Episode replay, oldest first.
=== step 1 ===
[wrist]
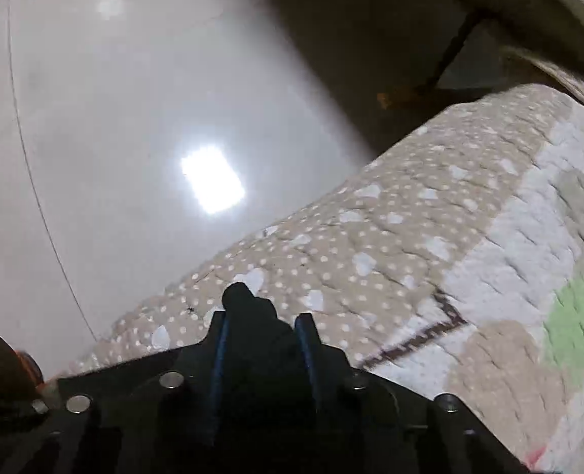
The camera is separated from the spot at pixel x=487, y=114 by 20.3 cm.
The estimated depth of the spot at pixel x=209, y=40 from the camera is 52.9 cm.
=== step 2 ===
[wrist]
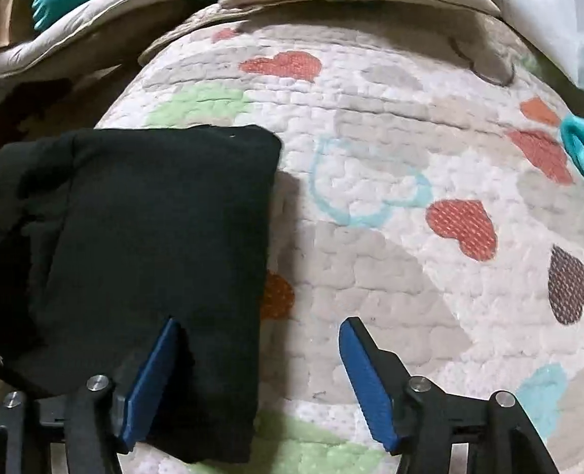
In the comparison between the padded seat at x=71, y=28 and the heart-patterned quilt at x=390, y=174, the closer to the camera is the heart-patterned quilt.
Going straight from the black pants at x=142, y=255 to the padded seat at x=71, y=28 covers 54.0 cm.
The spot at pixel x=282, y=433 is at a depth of 13.2 cm.
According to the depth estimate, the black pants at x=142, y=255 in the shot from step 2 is 12.8 cm from the camera.
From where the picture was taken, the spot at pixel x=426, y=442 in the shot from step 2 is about 5.5 cm away.
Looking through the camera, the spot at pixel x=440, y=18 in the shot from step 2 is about 36.4 cm away.
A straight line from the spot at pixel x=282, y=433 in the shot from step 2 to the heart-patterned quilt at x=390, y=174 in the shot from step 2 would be 19.7 cm long.
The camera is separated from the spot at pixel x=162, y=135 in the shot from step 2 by 16.2 cm.
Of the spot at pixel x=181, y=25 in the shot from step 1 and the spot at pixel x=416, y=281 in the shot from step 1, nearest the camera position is the spot at pixel x=416, y=281 in the shot from step 1.
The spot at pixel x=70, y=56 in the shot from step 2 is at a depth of 39.8 cm.
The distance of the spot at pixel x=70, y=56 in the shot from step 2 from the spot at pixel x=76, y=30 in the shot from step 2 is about 6.2 cm.
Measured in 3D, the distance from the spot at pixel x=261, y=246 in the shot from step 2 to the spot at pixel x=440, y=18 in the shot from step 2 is 48.6 cm.
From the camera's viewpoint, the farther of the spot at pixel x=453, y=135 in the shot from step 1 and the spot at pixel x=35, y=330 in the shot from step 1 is the spot at pixel x=35, y=330 in the shot from step 1.
